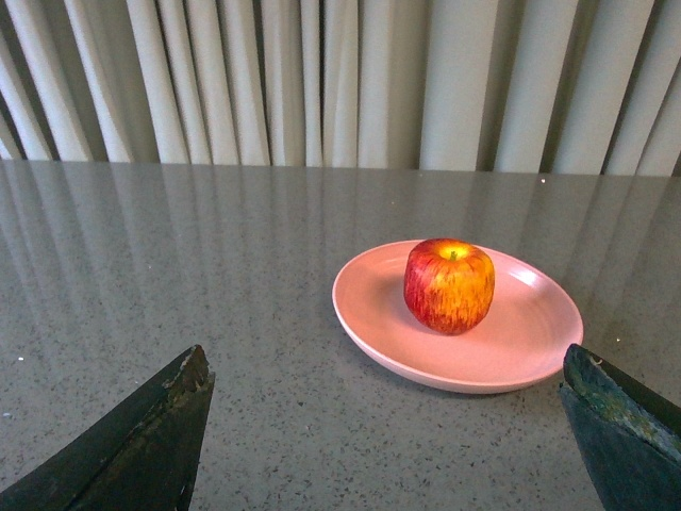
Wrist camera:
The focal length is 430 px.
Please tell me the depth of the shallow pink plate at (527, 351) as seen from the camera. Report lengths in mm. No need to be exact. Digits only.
321
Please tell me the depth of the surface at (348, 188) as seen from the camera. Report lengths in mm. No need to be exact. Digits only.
647
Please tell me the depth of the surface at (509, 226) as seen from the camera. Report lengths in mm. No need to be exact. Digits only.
540
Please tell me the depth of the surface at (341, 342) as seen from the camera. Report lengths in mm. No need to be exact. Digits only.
336
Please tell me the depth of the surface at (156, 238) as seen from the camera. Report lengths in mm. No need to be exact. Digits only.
491
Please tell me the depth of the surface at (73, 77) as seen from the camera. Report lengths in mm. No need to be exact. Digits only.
682
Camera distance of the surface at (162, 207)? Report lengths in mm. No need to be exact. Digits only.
575
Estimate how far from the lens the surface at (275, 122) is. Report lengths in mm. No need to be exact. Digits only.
698
